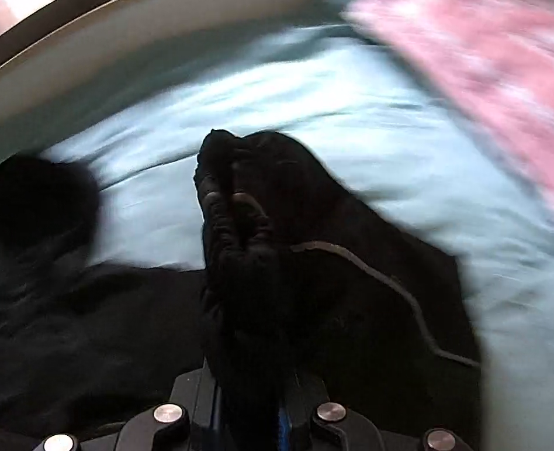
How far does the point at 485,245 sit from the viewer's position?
0.985ft

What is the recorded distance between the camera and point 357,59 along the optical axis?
0.547m

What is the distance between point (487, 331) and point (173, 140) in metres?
0.493

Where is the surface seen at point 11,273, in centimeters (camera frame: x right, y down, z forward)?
(-36.6, 6.0, 39.7)

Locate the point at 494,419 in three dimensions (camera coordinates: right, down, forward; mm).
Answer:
(168, 139, 204)

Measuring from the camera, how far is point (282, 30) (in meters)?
0.618

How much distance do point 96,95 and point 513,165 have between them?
0.730m

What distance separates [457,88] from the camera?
379 millimetres

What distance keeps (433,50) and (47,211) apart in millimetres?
581

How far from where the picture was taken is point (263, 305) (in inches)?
3.43

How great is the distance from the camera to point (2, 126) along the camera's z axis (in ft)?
2.177

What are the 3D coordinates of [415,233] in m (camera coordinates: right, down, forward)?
(0.135, 0.006, 0.333)

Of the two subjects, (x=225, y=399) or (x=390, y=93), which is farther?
(x=390, y=93)

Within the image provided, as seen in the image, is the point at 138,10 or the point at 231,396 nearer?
the point at 231,396

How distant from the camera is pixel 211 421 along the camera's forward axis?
6.8 centimetres

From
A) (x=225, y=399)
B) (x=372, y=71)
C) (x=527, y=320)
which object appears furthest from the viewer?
(x=372, y=71)

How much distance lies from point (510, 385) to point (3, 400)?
519mm

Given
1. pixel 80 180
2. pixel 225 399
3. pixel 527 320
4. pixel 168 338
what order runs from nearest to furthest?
pixel 225 399, pixel 527 320, pixel 168 338, pixel 80 180

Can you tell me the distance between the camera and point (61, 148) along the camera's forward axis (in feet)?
2.041

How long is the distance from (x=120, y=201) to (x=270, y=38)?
1.338 ft

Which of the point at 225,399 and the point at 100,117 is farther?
the point at 100,117

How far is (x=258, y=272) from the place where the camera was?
87mm

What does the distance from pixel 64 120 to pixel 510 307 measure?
2.658ft
